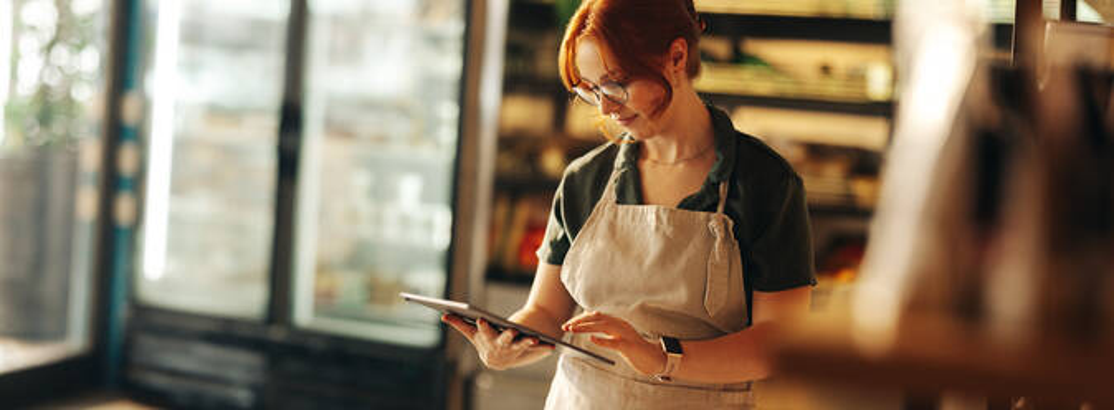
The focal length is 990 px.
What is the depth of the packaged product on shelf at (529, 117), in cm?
368.6
